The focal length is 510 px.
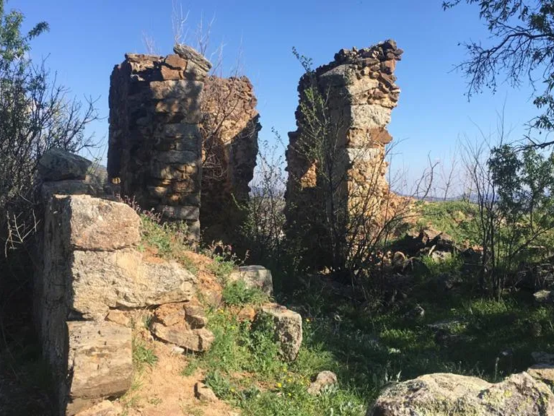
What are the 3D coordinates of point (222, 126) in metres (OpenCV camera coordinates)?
(-1.23, -1.85, 11.54)

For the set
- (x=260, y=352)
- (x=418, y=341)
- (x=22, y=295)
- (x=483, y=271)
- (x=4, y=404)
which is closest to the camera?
(x=4, y=404)

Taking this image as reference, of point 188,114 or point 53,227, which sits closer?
point 53,227

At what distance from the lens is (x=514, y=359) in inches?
234

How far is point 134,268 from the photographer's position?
4234 millimetres

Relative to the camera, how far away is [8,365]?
15.2 feet

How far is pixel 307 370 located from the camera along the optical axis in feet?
15.4

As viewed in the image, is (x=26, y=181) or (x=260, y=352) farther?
(x=26, y=181)

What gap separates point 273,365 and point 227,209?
6.98 m

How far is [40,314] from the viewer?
204 inches

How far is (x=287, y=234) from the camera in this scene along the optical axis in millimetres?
9371

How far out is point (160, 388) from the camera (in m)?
3.86

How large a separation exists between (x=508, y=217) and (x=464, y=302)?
4.65ft

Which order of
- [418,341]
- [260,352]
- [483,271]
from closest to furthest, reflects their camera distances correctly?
[260,352] < [418,341] < [483,271]

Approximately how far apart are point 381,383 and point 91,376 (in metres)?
2.50

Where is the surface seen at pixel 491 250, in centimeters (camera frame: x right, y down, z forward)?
(324, 64, 778)

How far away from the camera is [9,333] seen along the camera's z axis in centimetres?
541

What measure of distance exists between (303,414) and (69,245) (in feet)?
7.29

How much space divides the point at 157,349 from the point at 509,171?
5.60 meters

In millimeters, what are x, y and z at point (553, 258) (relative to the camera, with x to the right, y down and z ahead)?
(4302, 779, 8039)

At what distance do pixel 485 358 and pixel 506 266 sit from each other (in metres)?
2.06

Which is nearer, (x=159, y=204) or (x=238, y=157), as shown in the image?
(x=159, y=204)

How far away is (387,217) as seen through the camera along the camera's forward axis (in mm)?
9107
